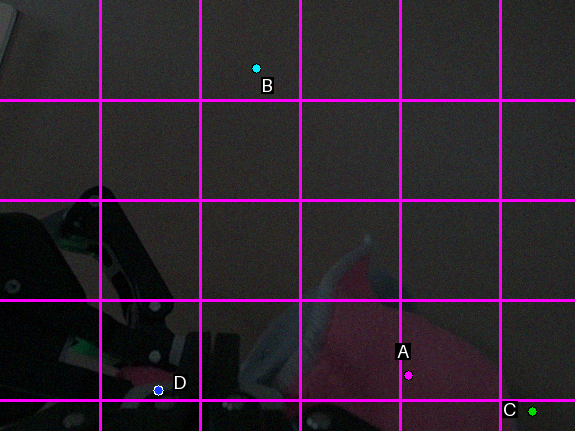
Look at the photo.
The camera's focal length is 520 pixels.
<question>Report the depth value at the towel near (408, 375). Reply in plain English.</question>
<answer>17.5 centimetres, roughly.</answer>
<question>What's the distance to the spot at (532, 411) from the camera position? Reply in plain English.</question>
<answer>Looks like 49.9 centimetres.</answer>
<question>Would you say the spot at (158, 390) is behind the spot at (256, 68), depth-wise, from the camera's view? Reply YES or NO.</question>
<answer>NO</answer>
